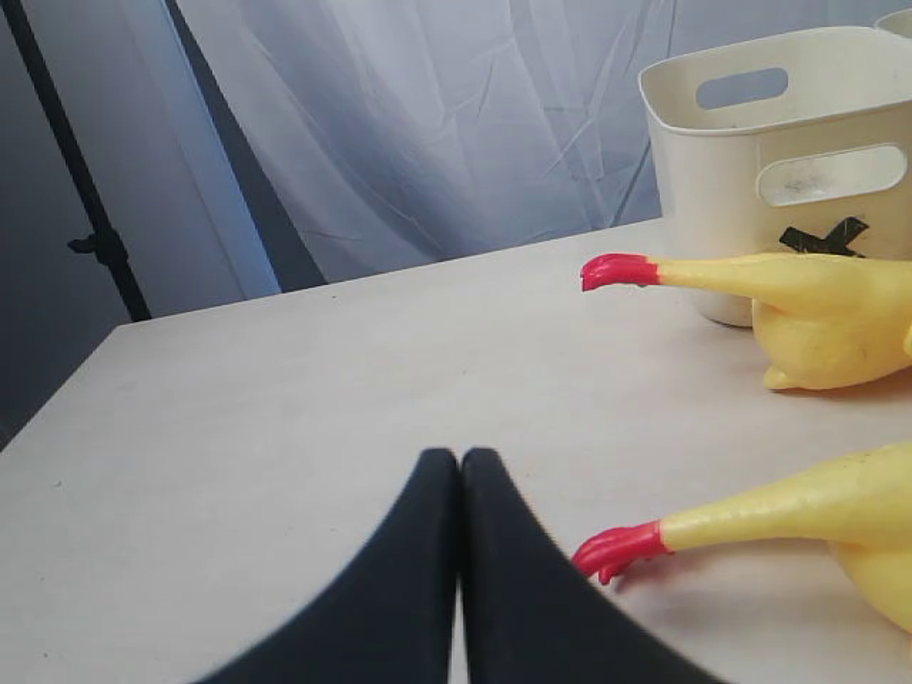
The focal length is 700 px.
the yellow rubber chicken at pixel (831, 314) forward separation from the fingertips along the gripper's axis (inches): 10.0
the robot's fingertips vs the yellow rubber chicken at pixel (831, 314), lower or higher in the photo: lower
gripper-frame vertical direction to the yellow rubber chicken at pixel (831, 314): down
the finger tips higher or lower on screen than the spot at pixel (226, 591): higher
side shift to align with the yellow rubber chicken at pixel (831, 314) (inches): right by 7.9
